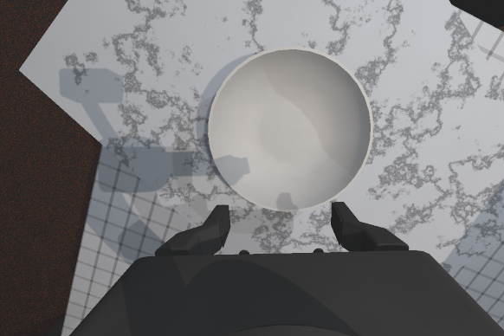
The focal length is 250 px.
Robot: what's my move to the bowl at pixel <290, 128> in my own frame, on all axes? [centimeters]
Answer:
To touch the bowl, the robot must shift its gripper 1.4 cm right, 4.3 cm up and 15.2 cm forward.
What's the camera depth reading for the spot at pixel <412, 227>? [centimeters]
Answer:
The camera is separated from the spot at pixel <412, 227> by 34.8 cm.
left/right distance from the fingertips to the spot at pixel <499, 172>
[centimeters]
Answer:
Centering the tool tip on the spot at pixel <499, 172> calls for a sideways translation of 28.7 cm right.
